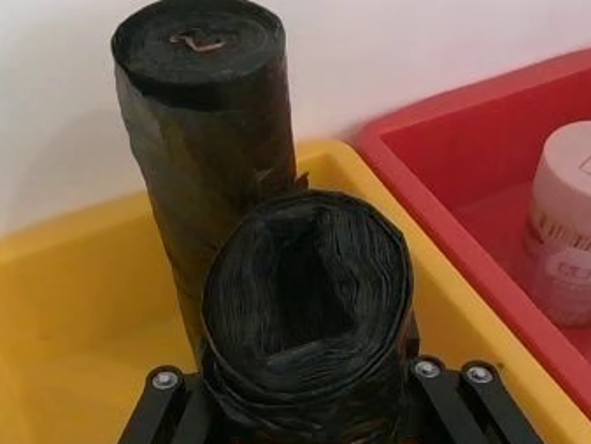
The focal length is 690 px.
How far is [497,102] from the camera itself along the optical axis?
1.100 feet

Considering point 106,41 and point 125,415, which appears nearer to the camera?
point 106,41

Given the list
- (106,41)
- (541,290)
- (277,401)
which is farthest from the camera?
(541,290)

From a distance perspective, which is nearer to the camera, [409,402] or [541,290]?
[409,402]

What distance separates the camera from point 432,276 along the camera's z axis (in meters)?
0.244

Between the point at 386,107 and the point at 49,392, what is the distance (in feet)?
0.636

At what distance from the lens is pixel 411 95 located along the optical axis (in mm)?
323

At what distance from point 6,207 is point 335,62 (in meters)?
0.142

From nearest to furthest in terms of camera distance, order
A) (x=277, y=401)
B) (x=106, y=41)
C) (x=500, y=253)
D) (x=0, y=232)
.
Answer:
(x=277, y=401) < (x=106, y=41) < (x=0, y=232) < (x=500, y=253)

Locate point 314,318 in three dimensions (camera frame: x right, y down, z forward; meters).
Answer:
(0.004, 0.020, 0.146)

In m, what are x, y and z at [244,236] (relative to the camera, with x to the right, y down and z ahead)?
(-0.011, 0.003, 0.149)

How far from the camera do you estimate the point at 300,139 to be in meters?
0.308

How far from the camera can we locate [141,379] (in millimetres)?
294

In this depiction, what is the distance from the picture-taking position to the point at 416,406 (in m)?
0.148

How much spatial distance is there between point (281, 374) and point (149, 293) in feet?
0.575

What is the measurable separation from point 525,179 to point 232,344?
28.2cm

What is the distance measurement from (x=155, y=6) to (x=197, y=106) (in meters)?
0.046

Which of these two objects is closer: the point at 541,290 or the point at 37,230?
the point at 37,230

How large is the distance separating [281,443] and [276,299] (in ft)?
0.097

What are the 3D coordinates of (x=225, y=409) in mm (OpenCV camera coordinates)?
(-14, 39, 141)

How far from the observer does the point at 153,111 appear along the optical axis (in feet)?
0.603

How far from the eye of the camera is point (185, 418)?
0.142 meters

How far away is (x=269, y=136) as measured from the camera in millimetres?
192
